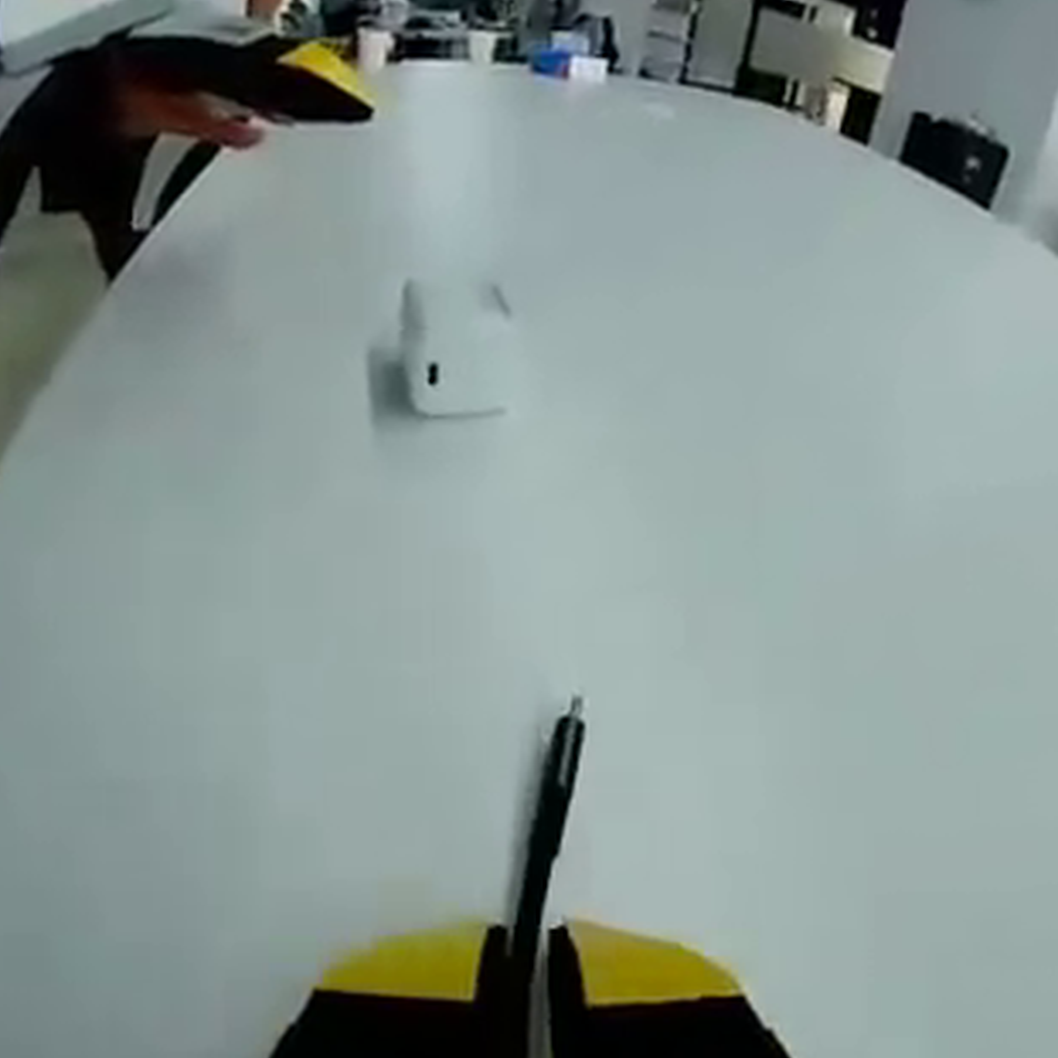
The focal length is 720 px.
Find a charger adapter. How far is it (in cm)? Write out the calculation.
Position in the image: (454, 348)
Edge pixels: (399, 348), (515, 348)
Apparent size = 515 − 399 = 116 px
Physical size ≈ 3.8 cm
Depth = focal length × physical size ÷ apparent size = 720 × 3.8 ÷ 116 = 23.6 cm
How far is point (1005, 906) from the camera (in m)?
0.133
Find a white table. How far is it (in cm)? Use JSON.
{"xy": [828, 467], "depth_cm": 24.5}
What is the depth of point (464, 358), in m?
0.221
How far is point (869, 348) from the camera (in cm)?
33.5
